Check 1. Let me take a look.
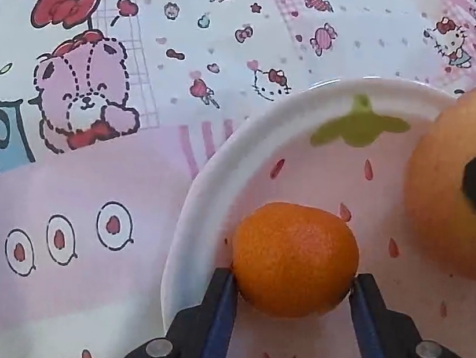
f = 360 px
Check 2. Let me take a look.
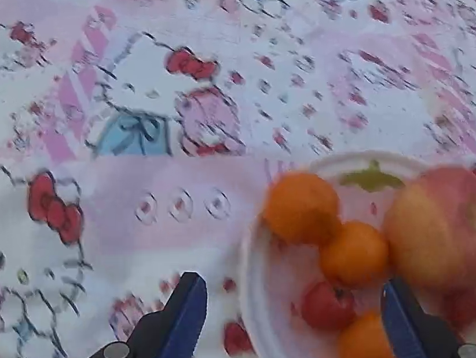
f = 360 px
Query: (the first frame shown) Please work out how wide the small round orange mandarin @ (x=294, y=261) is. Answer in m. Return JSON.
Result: {"answer_m": 0.042}
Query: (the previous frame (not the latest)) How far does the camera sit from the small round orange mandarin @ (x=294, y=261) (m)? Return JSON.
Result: {"answer_m": 0.107}
